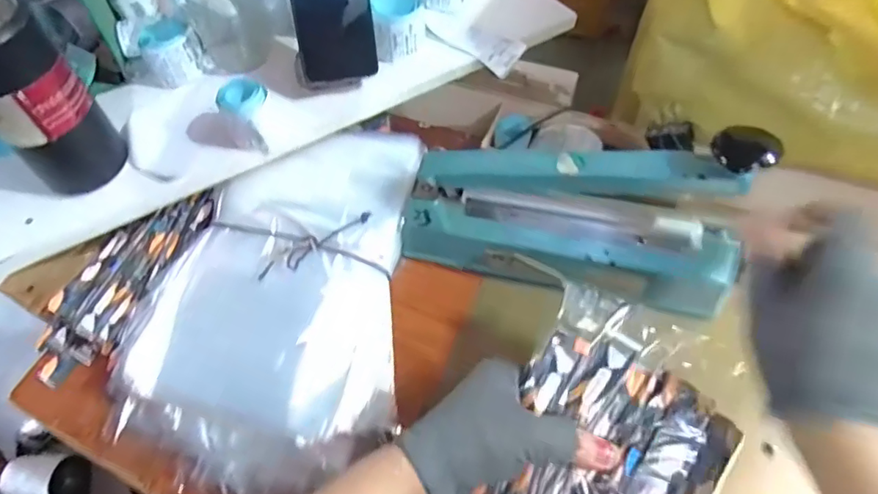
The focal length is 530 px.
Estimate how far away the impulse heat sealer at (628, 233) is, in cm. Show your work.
Opposite edges: (416, 178), (738, 243)
Actual size ≈ 29.9 cm
Size in the image = √((738 − 416)² + (243 − 178)²) = 328 px
Distance from the camera = focal length × actual size ÷ size in the image = 530 × 29.9 ÷ 328 = 48.3 cm
